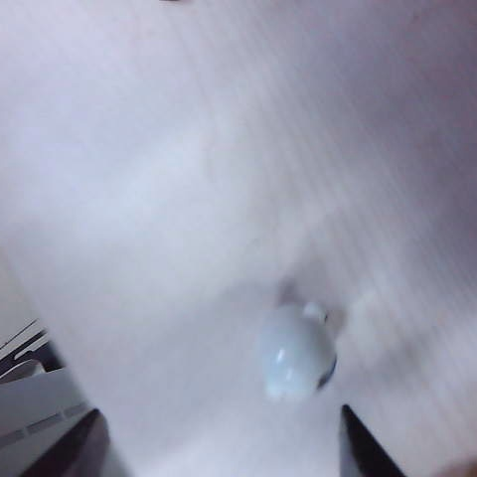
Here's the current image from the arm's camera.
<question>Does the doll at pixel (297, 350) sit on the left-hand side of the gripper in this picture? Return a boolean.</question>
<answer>false</answer>
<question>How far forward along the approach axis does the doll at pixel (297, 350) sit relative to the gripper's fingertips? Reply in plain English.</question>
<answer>Measured along the approach axis, the fingertips are short of the doll at pixel (297, 350) by 1.9 centimetres.</answer>
